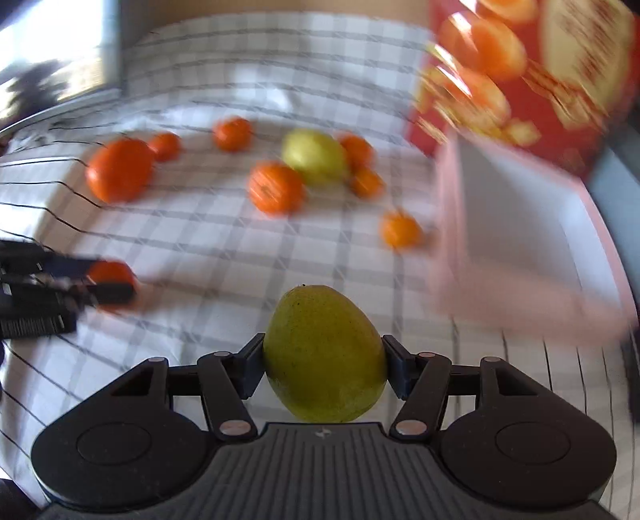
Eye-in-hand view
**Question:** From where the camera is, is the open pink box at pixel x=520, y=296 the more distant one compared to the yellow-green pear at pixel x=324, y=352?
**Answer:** Yes

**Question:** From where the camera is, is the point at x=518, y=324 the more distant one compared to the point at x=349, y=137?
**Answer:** No

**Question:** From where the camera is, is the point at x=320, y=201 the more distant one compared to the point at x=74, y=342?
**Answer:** Yes

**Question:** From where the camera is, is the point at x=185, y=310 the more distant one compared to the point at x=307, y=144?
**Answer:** No

